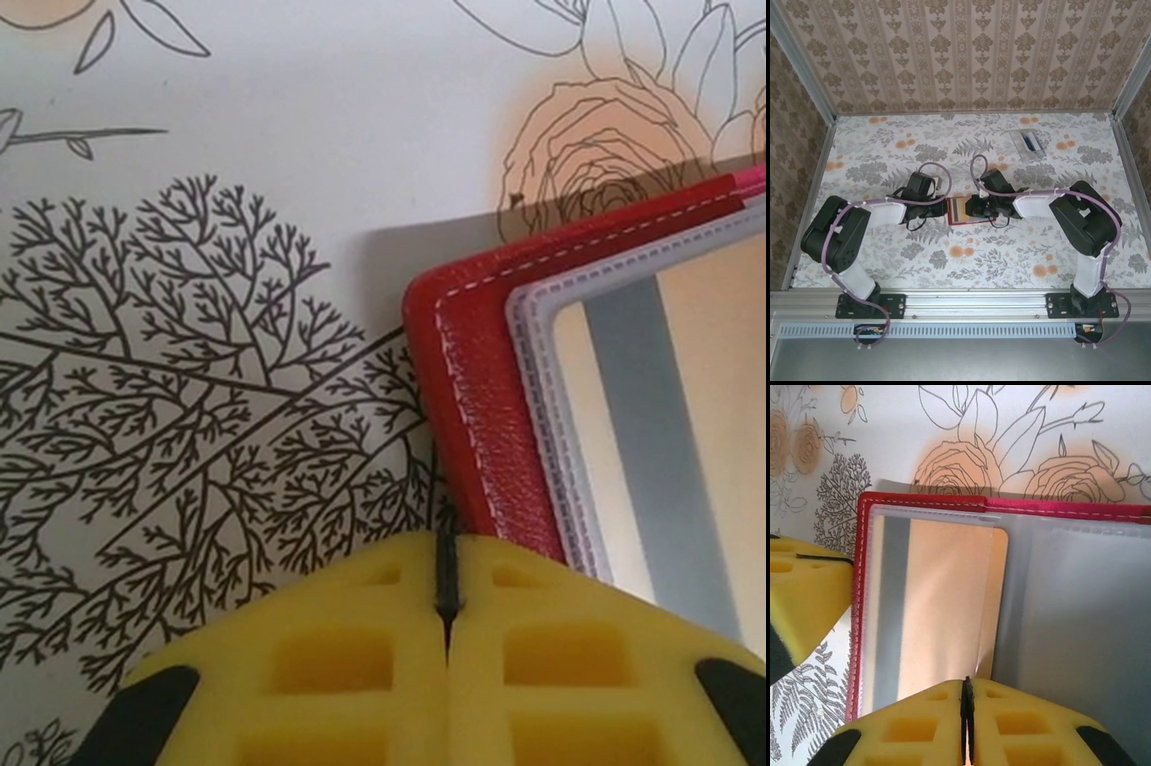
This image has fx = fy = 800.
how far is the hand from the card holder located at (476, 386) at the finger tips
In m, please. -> Approx. 0.023 m
